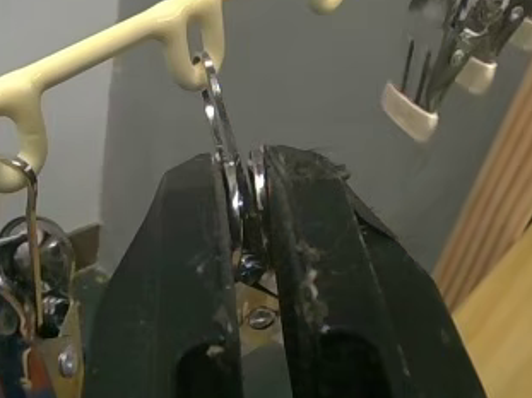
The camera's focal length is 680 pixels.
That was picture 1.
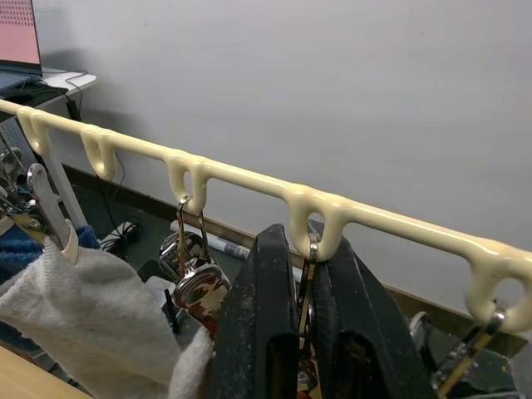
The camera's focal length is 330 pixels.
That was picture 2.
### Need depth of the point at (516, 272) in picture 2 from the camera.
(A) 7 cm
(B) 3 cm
A

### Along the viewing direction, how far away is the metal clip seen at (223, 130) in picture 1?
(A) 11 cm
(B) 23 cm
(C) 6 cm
A

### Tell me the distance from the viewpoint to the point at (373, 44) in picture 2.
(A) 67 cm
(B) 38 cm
A

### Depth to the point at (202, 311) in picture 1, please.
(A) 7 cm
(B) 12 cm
A

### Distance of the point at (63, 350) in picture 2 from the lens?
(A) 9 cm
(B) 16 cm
B

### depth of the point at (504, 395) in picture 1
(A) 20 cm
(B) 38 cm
B

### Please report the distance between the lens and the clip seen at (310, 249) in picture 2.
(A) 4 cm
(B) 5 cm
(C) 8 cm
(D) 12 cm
C

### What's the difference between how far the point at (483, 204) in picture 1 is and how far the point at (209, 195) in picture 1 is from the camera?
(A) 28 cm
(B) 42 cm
B

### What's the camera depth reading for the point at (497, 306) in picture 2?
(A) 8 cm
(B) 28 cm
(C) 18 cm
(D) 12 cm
A

